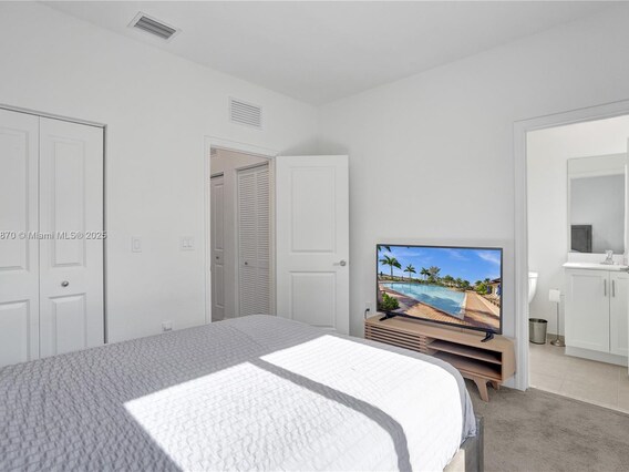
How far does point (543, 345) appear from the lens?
12.5 feet

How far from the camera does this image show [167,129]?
291 centimetres

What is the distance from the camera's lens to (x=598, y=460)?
6.21ft

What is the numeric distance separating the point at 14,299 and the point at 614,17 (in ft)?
14.0

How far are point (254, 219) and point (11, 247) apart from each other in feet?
7.99

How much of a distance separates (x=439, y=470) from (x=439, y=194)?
246 cm

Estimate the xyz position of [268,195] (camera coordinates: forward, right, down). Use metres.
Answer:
(4.09, -0.53, -0.47)

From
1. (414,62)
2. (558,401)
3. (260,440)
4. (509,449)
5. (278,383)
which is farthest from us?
(414,62)

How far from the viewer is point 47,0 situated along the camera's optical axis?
2276mm

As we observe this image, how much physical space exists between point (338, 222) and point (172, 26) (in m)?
2.18

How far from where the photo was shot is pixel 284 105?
3848mm

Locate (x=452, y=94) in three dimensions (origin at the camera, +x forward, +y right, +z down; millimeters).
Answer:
(3128, 1224, -1252)

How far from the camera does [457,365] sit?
2759 millimetres

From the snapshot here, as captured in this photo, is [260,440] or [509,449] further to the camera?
[509,449]

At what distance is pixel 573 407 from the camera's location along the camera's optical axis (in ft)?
8.11

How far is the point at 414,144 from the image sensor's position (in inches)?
133

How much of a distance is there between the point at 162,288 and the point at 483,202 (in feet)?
8.95

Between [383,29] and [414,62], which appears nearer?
[383,29]

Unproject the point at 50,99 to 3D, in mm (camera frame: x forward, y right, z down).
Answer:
(2349, -1729, -897)

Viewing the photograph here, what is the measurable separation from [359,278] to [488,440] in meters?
1.99

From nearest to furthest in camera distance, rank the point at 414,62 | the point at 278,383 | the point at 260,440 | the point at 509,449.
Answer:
the point at 260,440 → the point at 278,383 → the point at 509,449 → the point at 414,62

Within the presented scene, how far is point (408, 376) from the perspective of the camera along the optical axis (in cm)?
133

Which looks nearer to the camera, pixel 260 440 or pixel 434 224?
pixel 260 440
